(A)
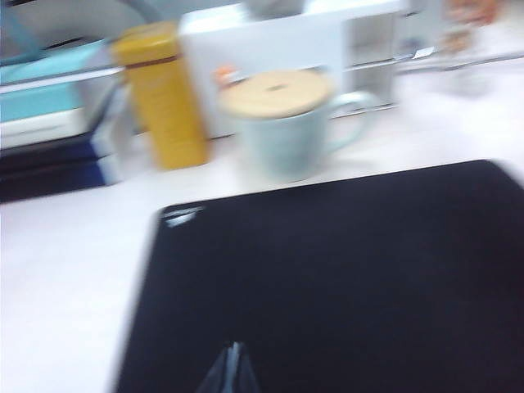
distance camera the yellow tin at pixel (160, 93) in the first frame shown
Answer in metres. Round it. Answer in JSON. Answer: {"estimate_m": 0.34}
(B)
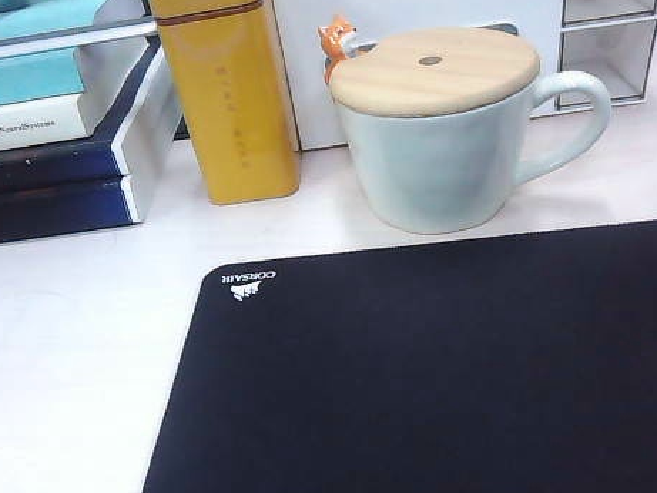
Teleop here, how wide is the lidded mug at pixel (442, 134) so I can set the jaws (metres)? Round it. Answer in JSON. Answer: {"estimate_m": 0.13}
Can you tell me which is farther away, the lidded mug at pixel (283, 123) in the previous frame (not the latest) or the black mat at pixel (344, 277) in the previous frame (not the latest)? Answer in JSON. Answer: {"estimate": "lidded mug"}
